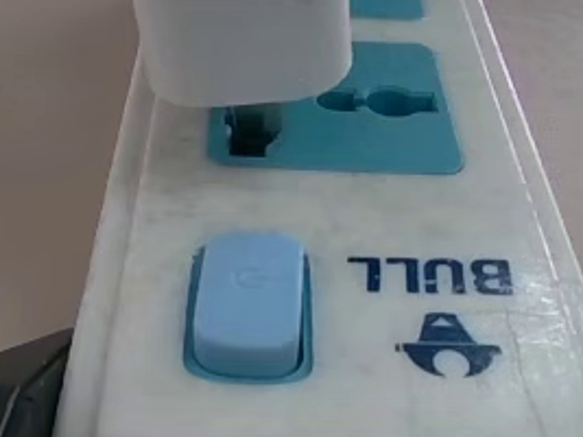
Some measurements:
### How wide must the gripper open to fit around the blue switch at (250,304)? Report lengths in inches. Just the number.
0.5

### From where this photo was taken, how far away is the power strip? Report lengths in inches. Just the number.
3.2

